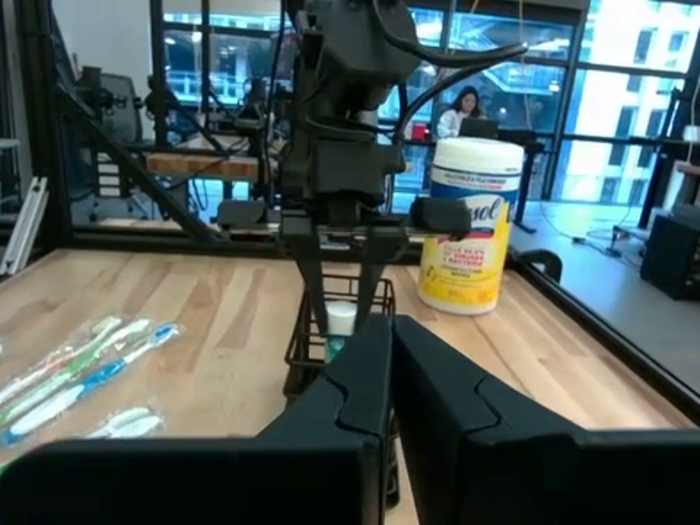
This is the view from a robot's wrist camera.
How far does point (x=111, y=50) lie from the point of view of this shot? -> Approximately 3387 millimetres.
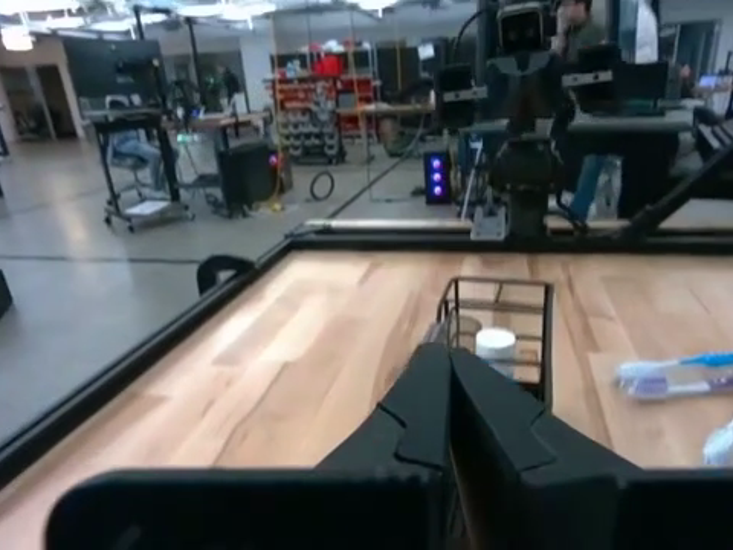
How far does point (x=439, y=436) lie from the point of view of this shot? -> Approximately 67 millimetres.
